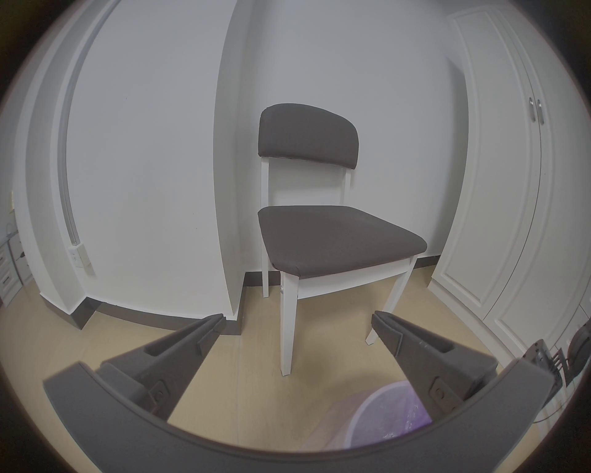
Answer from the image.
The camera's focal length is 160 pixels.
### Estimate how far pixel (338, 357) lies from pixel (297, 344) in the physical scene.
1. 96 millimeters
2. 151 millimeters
2.

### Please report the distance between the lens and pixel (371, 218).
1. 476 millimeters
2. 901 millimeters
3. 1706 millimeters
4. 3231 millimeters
1.

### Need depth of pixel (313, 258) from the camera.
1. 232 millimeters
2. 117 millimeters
1.

